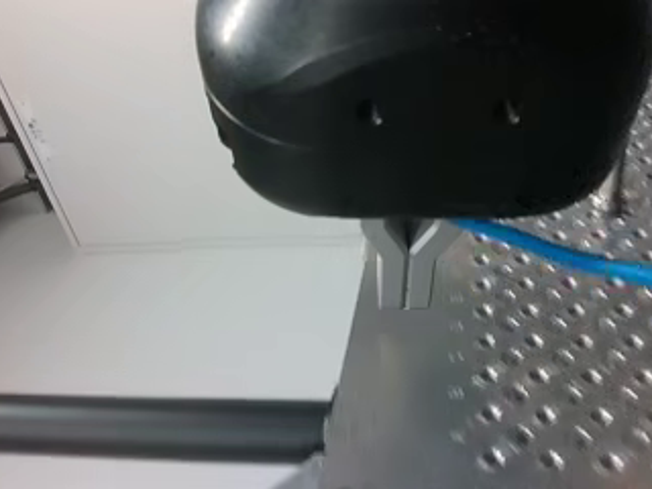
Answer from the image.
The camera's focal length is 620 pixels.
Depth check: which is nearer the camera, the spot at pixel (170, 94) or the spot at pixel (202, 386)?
The spot at pixel (202, 386), by the look of it.
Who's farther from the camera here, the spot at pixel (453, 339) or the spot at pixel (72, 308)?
The more distant is the spot at pixel (72, 308).
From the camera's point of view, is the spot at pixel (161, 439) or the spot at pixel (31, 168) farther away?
That would be the spot at pixel (31, 168).
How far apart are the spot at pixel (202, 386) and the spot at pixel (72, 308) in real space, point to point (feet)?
Straight line: 1.6 feet.
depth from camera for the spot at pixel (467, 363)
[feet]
Roughly 0.8 feet from the viewpoint.
